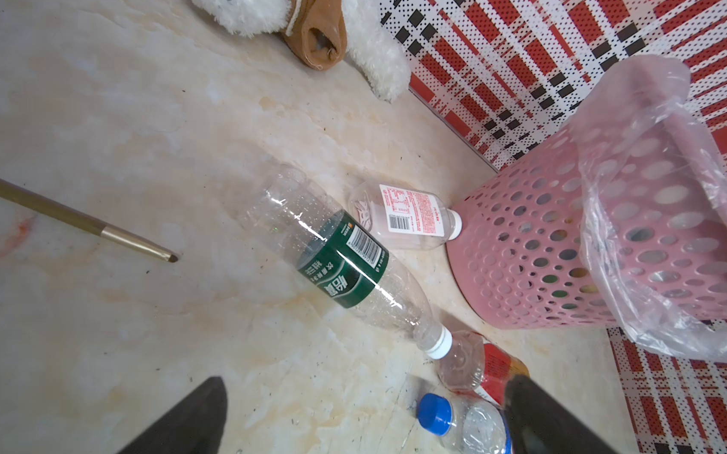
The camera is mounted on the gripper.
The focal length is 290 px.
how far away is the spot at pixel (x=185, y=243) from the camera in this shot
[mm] The range from the camera to the spot at pixel (x=185, y=243) is 217 millimeters.
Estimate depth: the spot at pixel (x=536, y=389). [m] The camera sees the spot at pixel (x=536, y=389) at a depth of 0.085 meters.
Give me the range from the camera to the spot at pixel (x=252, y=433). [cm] From the lens, the spot at pixel (x=252, y=433) is about 19.9 centimeters away.
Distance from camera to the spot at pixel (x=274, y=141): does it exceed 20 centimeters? yes
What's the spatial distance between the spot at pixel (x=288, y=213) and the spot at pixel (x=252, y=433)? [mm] The Euclidean distance from the spot at pixel (x=288, y=213) to the spot at pixel (x=252, y=433) measures 148 millimeters.
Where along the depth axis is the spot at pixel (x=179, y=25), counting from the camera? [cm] The estimated depth of the spot at pixel (x=179, y=25) from the camera is 28.1 centimeters.
